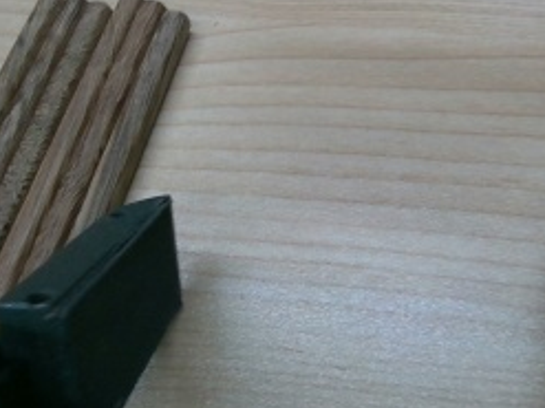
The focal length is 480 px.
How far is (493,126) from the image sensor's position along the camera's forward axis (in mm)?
112

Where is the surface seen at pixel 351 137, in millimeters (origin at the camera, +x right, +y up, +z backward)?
(20, 16, -116)

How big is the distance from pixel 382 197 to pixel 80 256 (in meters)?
0.06

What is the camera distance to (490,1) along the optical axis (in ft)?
0.43

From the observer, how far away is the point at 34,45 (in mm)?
134

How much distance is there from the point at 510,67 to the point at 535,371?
7.8 cm

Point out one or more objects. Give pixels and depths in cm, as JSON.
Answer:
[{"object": "chopsticks", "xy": [40, 170], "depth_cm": 11.5}]

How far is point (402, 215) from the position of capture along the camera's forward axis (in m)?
0.11

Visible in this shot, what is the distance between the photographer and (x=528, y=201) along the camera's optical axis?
0.336ft

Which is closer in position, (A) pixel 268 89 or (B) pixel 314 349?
(B) pixel 314 349

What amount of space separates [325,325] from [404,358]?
0.02 metres

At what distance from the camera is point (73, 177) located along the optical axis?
0.11 meters

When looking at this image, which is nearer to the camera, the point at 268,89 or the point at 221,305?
the point at 221,305

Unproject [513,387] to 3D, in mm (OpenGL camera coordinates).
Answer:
(46, -35, -87)

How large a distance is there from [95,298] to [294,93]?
0.08 m

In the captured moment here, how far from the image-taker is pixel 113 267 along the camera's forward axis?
0.231ft

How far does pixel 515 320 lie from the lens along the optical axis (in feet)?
0.30
